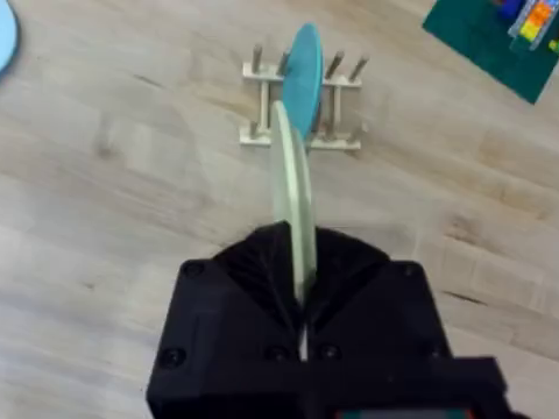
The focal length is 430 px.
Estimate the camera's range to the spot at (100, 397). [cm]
41.4 centimetres.
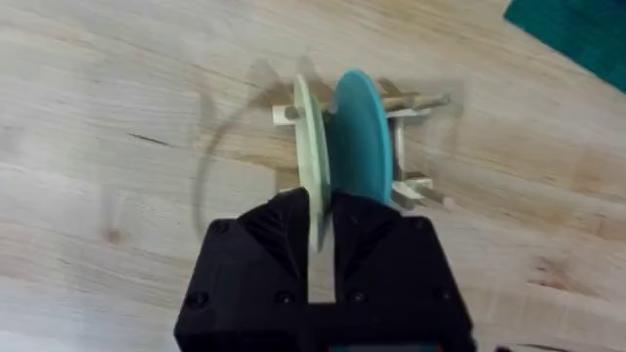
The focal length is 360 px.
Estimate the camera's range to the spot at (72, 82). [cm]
27.5 centimetres.
